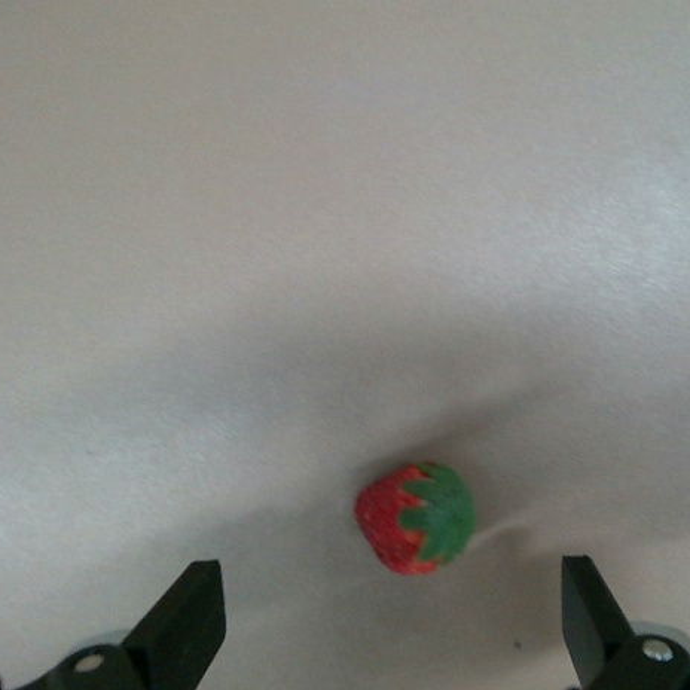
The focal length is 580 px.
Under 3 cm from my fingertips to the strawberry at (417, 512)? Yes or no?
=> Yes
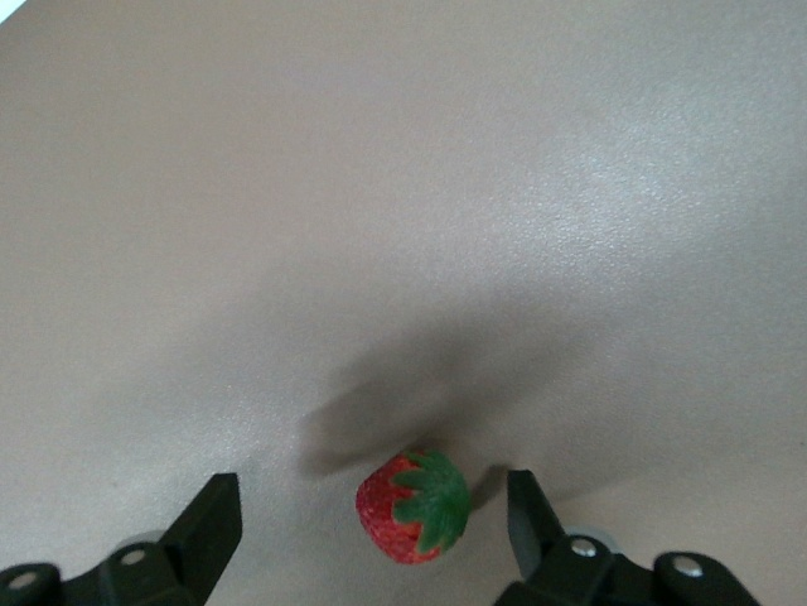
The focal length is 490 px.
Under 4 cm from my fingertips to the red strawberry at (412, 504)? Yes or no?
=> Yes
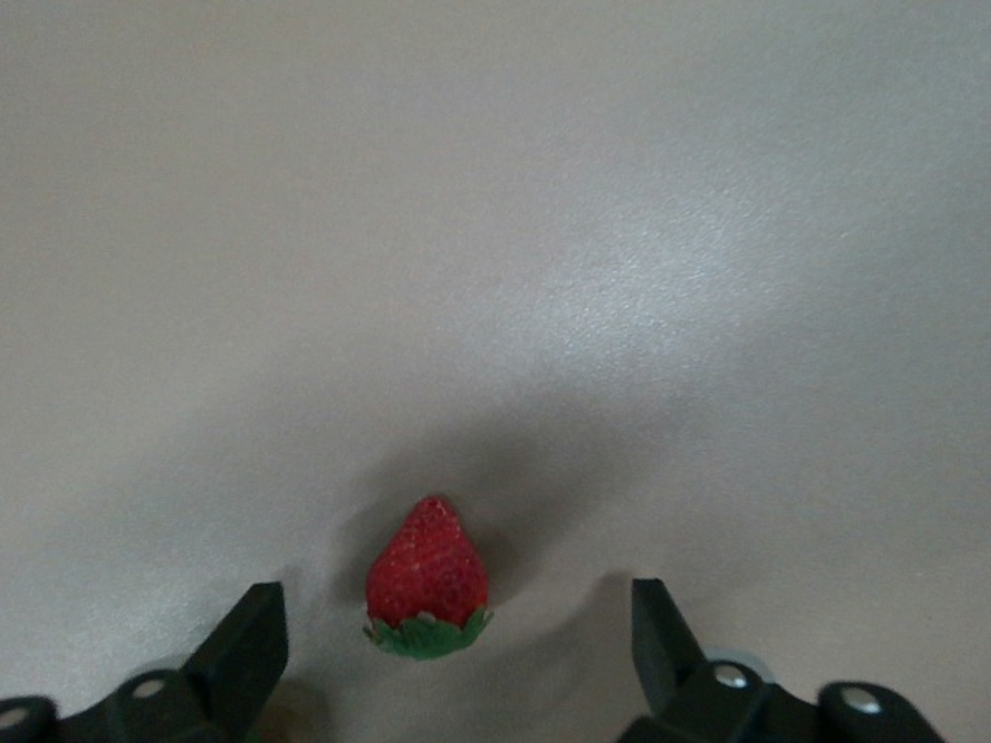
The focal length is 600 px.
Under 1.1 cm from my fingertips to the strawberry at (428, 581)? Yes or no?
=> No
